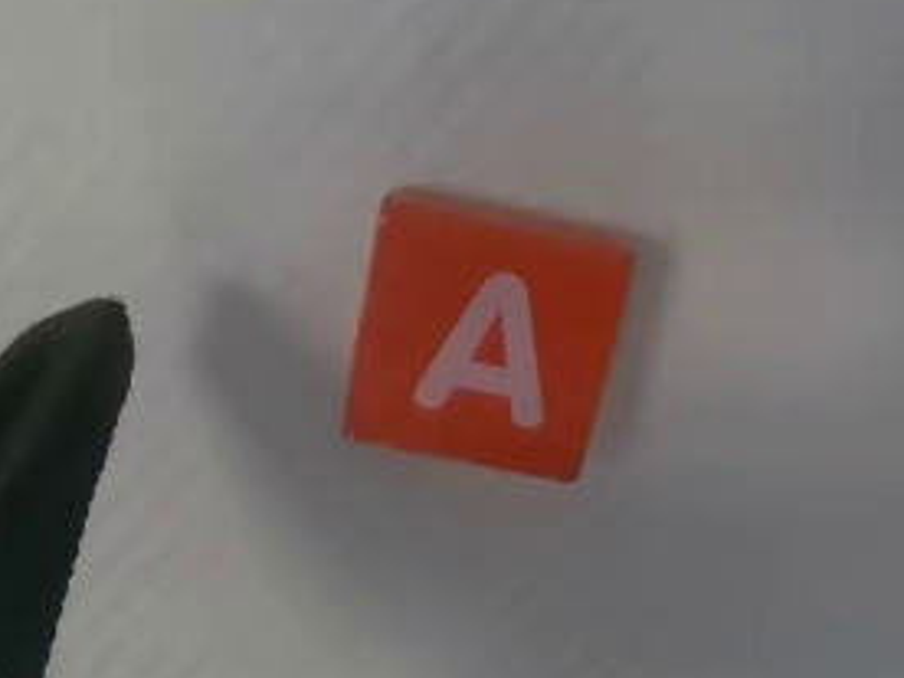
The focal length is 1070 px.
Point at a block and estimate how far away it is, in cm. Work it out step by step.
Position in the image: (489, 339)
Endpoints: (463, 459), (512, 212)
Apparent span = √((512 − 463)² + (459 − 212)²) = 252 px
Real span ≈ 3.1 cm
Distance from the camera = focal length × real span / apparent span = 1070 × 3.1 / 252 = 13.2 cm
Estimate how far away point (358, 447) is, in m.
0.147
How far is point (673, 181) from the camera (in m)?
0.135
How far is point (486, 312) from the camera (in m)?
0.125
